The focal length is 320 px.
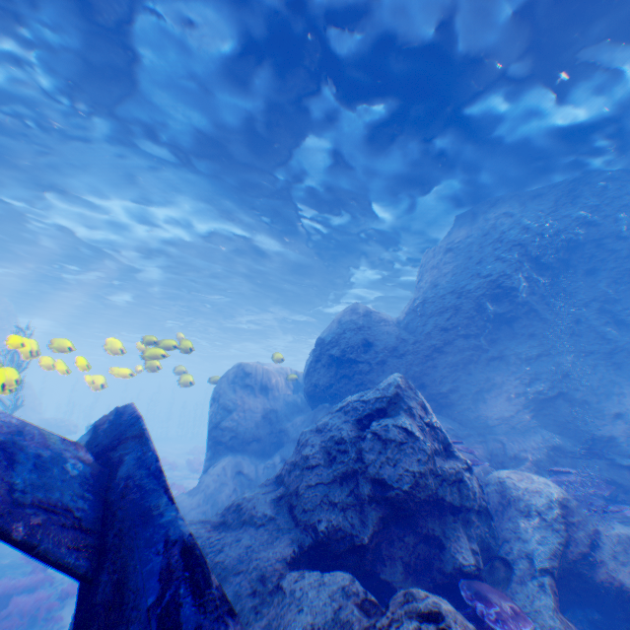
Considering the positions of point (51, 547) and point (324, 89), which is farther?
point (324, 89)

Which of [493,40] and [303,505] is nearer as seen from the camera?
[303,505]

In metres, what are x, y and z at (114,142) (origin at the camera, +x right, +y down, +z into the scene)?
(-6.79, -5.86, 10.72)

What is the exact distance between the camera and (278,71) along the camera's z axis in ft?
26.9

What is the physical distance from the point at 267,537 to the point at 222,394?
27.3ft

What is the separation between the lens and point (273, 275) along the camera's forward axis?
20.2 meters

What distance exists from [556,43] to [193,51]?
8635 millimetres

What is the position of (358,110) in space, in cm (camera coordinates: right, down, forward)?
(126, -591, 913)

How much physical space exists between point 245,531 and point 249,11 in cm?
1050

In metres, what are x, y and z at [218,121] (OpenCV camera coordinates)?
(-2.97, -5.96, 9.72)

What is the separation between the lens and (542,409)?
31.1ft

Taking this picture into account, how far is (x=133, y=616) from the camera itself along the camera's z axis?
2.23m

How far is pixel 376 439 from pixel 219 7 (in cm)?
958

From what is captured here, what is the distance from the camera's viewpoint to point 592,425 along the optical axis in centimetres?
911

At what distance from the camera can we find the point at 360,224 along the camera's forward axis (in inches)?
567

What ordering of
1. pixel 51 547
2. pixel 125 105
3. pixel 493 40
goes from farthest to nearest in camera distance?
1. pixel 125 105
2. pixel 493 40
3. pixel 51 547

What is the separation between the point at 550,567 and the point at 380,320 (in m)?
7.69

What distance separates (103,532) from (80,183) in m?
14.4

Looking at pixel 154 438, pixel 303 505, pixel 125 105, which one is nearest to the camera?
pixel 303 505

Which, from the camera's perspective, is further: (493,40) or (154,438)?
(154,438)

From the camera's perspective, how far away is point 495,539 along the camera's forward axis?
5.54 metres

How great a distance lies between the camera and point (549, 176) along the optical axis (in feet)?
36.4

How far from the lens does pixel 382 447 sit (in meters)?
5.19
